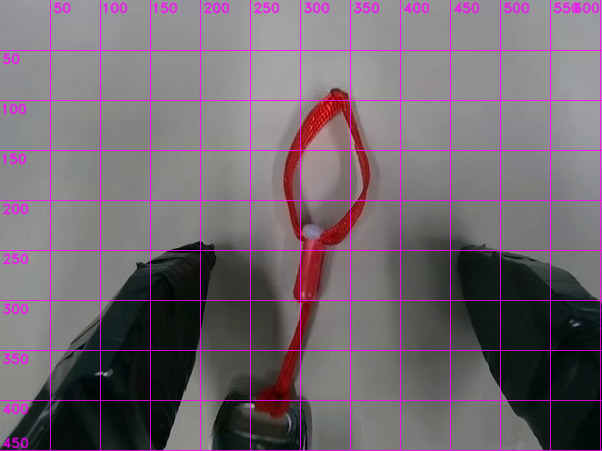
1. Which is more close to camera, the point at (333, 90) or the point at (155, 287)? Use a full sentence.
Of the point at (333, 90) and the point at (155, 287), the lower depth value goes to the point at (155, 287).
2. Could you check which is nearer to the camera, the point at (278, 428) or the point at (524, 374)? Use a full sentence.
Of the point at (278, 428) and the point at (524, 374), the shallower in depth is the point at (524, 374).
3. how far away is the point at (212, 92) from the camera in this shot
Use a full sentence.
The point at (212, 92) lies at roughly 0.119 m from the camera.
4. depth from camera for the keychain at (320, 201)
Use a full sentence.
The distance between the lens and the keychain at (320, 201) is 0.105 m.
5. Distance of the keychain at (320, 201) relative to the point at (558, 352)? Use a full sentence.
Taking depth into account, the point at (558, 352) and the keychain at (320, 201) are 0.064 m apart.
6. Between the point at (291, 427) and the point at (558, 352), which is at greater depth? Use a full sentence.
Given the point at (291, 427) and the point at (558, 352), the farther one from the lens is the point at (291, 427).
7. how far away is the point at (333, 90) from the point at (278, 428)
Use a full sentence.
Going straight from the point at (278, 428) to the point at (333, 90) covers 0.093 m.
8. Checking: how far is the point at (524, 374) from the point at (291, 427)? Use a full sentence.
The Euclidean distance from the point at (524, 374) to the point at (291, 427) measures 0.055 m.
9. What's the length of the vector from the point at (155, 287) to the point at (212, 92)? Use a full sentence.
The Euclidean distance from the point at (155, 287) to the point at (212, 92) measures 0.074 m.
